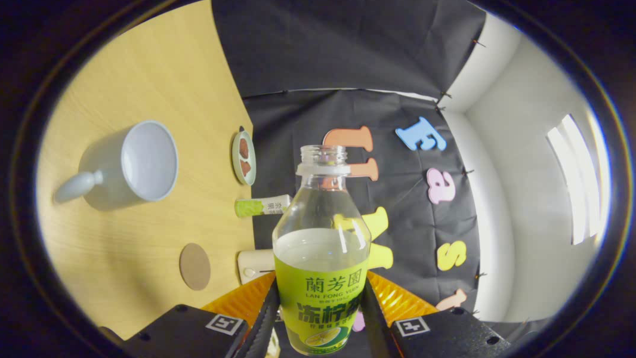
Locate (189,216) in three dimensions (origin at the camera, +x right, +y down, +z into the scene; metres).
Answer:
(-0.263, 0.081, 0.320)

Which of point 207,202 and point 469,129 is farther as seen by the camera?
point 469,129

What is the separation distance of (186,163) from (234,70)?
0.715 meters

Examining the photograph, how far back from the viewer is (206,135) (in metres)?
0.444

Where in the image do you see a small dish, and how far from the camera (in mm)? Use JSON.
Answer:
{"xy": [244, 156], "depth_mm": 701}

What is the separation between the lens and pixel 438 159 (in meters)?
1.032

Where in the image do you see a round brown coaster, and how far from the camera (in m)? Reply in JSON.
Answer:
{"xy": [195, 267], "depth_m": 0.279}

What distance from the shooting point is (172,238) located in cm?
24.4

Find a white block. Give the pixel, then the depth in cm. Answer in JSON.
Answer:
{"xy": [255, 265], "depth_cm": 46.8}

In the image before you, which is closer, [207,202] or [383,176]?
[207,202]

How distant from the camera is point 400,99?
110.3 cm

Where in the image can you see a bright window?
[577, 174]

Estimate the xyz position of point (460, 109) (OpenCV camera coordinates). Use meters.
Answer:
(1.235, -0.747, 1.223)

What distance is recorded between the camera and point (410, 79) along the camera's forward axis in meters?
0.957

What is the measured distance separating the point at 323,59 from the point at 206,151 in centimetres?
77.0

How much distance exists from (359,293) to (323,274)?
4.0 cm

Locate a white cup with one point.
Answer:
(132, 165)

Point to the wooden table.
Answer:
(168, 79)

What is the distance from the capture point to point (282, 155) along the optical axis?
0.866m

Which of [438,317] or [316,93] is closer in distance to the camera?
[438,317]

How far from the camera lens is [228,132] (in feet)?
1.941

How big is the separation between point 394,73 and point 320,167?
117.7cm

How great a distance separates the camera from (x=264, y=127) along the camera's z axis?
910 mm
